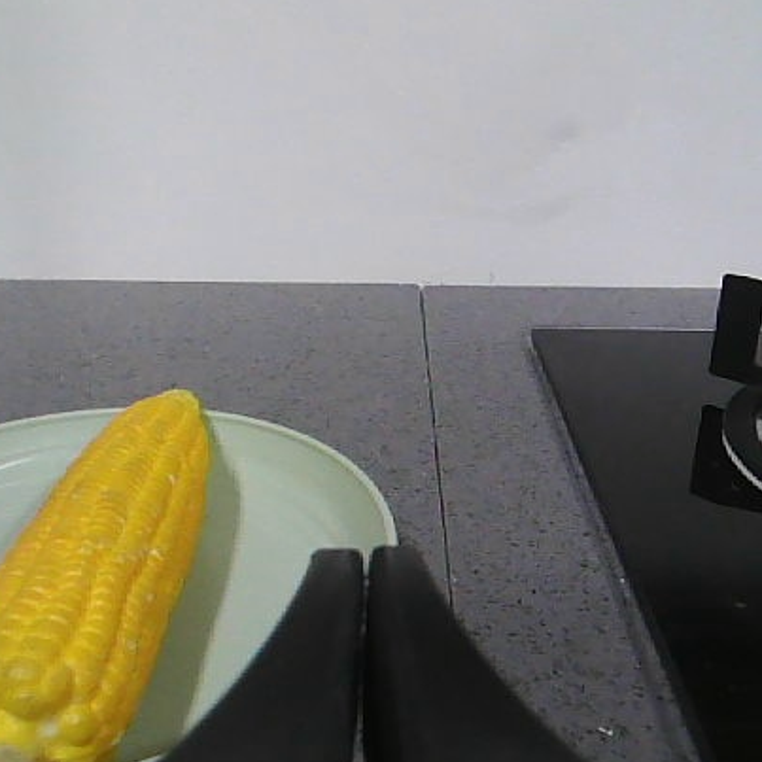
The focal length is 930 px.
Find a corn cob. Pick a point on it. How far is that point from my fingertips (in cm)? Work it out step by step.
Where the fingertips would meet: at (369, 617), depth ~ 12.0 cm
Corn cob: at (42, 672), depth ~ 21.9 cm
Ahead = object depth - fingertip depth = 21.9 - 12.0 = 9.9 cm
Right of the fingertips ~ -7.6 cm
Down from the fingertips ~ 3.7 cm
Total distance = sqrt(ahead**2 + right**2 + down**2) = sqrt(9.9**2 + (-7.6)**2 + 3.7**2) = 13.0 cm
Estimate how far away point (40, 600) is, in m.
0.236
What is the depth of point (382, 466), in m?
0.395
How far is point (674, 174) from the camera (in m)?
0.613
